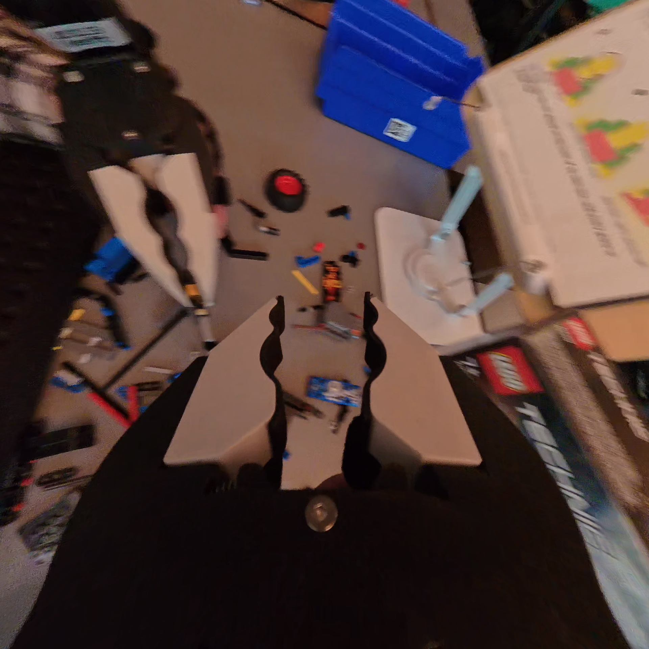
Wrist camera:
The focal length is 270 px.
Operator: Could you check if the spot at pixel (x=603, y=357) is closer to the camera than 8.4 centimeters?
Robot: nope
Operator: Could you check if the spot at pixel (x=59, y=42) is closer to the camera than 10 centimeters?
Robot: nope
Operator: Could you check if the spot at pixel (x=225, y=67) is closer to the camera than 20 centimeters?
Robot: nope
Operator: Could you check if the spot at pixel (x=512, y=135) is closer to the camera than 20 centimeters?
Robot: nope
